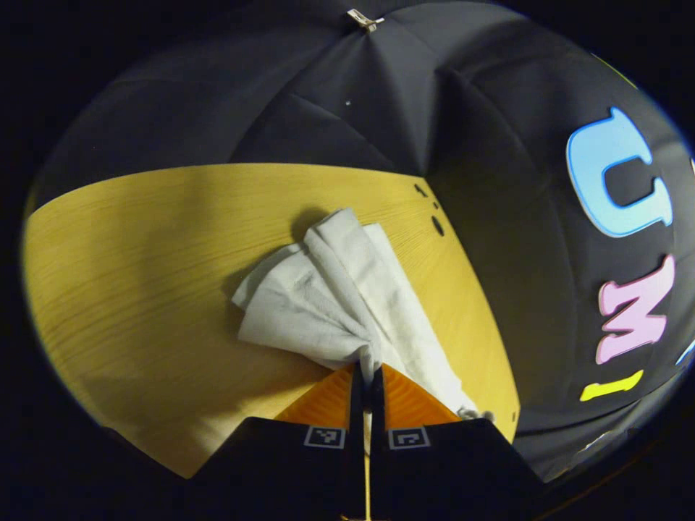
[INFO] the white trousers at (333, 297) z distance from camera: 6.2 inches
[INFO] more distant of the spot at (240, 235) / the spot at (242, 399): the spot at (240, 235)
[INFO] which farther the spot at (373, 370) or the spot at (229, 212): the spot at (229, 212)
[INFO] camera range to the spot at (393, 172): 25.0 inches
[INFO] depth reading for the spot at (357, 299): 6.5 inches
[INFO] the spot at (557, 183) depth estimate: 13.0 inches
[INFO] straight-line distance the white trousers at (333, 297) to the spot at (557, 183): 21.8 inches
